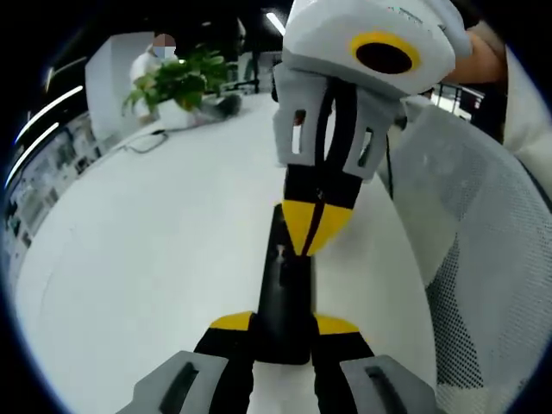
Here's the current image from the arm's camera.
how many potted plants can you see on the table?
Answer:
there's one potted plant on the table.
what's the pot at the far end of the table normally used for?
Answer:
it's used for holding a growing plant.
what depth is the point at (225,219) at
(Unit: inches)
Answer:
7.7 inches or so.
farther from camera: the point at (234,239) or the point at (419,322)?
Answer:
The point at (234,239) is deeper.
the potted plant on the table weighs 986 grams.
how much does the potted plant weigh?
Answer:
986 grams
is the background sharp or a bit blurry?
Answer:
a bit blurry
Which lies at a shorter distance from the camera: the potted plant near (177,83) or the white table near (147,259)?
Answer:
That's the white table.
